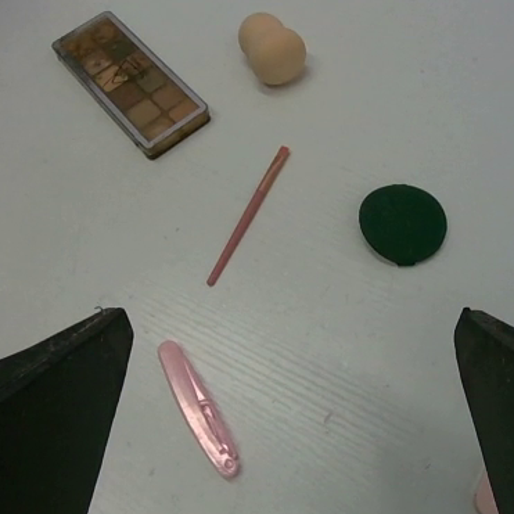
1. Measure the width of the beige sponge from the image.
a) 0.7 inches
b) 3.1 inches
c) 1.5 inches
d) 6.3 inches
c
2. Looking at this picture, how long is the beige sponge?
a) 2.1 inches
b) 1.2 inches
a
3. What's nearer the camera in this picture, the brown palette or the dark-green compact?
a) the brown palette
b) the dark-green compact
b
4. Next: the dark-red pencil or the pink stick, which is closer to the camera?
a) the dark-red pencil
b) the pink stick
b
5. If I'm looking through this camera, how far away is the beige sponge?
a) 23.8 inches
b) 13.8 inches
b
